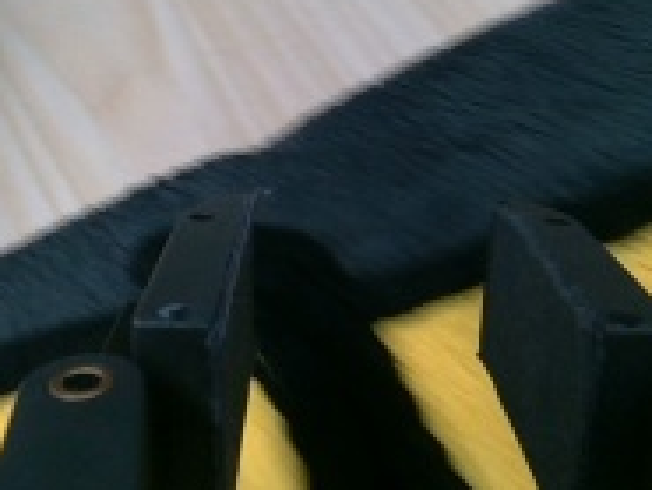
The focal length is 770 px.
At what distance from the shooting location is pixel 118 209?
0.156 meters

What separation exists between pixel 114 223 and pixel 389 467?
0.079m

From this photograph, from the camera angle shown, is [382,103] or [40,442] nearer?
[40,442]

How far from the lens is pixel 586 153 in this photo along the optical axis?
16.2cm

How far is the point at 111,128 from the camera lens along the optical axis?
0.578 feet

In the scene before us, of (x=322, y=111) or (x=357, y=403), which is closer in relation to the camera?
(x=357, y=403)

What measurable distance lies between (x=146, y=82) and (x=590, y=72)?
103 millimetres

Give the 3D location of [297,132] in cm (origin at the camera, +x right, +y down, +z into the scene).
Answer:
(-0.6, -2.5, 16.8)

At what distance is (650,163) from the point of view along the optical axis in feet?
0.523

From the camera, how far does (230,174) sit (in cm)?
16.1

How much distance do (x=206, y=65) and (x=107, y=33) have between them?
0.030 m

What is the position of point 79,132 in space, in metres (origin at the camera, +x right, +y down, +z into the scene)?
(-0.058, -0.027, 0.176)

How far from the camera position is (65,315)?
132 mm

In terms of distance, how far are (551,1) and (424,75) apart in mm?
40

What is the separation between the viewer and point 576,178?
15.7cm

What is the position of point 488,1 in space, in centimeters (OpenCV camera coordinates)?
(4.0, -6.1, 18.9)

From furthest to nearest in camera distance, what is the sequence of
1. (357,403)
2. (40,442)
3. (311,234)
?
(311,234), (357,403), (40,442)

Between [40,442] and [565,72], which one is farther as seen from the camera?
[565,72]

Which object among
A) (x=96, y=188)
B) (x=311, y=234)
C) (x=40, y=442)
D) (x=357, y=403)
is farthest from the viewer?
(x=96, y=188)

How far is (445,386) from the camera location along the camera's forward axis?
0.113 meters

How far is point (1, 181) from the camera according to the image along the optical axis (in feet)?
0.559

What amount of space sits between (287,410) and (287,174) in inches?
2.45

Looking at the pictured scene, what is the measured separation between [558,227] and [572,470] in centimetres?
2.9
